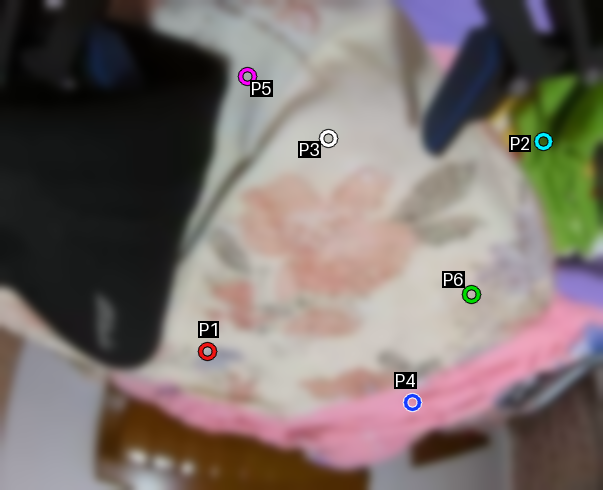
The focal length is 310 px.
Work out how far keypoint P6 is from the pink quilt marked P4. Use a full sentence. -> The actual distance between keypoint P6 and the pink quilt marked P4 is close to 730mm.
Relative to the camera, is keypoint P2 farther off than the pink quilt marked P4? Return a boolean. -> False
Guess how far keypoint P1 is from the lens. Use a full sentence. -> In camera coordinates, keypoint P1 has a depth of 355mm.
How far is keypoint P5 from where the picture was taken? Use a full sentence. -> The estimated depth of keypoint P5 from the camera is 108mm.
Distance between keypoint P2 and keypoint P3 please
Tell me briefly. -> Straight-line distance, keypoint P2 to keypoint P3: 197mm.
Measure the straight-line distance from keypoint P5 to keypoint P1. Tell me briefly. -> Straight-line distance, keypoint P5 to keypoint P1: 332mm.
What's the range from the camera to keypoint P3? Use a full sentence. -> In camera coordinates, keypoint P3 has a depth of 126mm.
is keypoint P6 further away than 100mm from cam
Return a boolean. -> True
